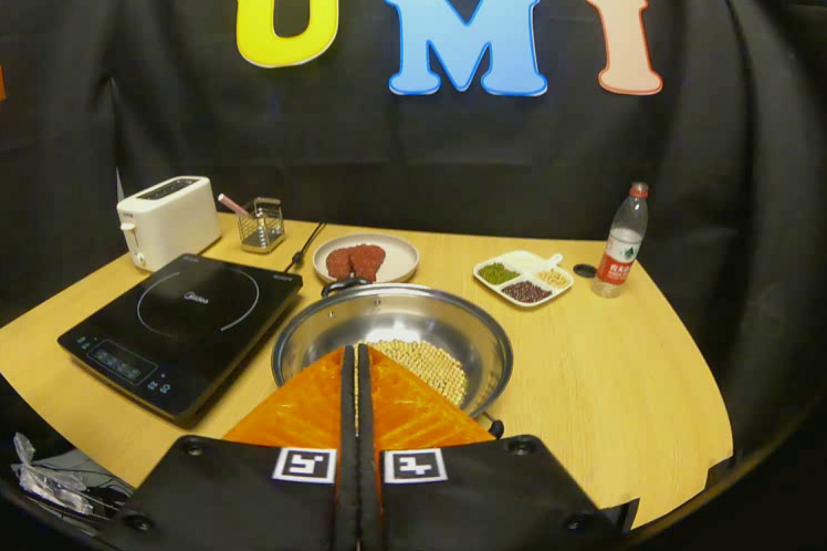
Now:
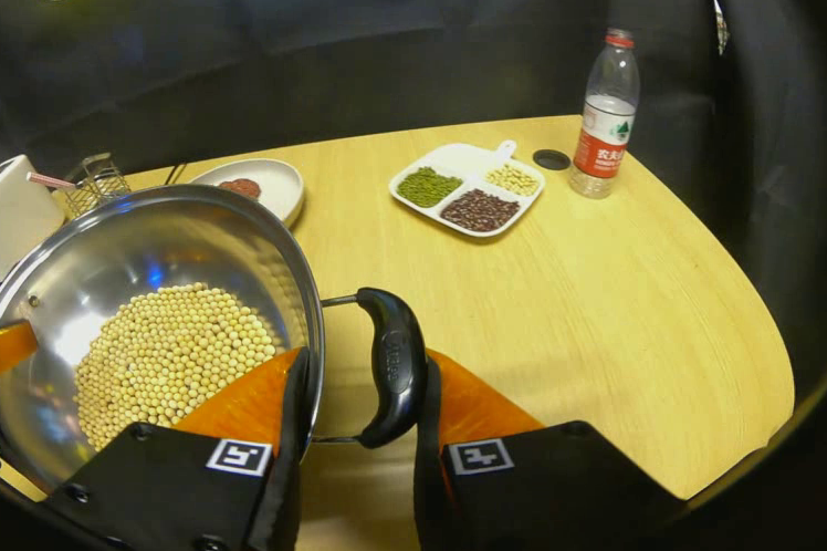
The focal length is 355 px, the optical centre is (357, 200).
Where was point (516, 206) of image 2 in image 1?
[550, 293]
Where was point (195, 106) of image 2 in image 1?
[345, 185]
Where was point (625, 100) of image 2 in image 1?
[637, 232]
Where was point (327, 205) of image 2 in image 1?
[430, 272]
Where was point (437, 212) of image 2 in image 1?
[499, 289]
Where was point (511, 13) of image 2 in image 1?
[582, 159]
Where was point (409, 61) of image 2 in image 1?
[505, 186]
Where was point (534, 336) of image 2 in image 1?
[537, 362]
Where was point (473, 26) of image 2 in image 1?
[554, 166]
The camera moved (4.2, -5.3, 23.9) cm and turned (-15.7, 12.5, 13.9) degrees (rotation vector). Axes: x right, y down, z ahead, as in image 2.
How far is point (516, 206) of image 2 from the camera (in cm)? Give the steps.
In image 1: (550, 293)
Lens distortion: too large to triangulate
Depth by eye ≈ 36.9 cm
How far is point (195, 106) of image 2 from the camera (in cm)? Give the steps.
In image 1: (345, 185)
Lens distortion: too large to triangulate
Depth by eye ≈ 58.3 cm
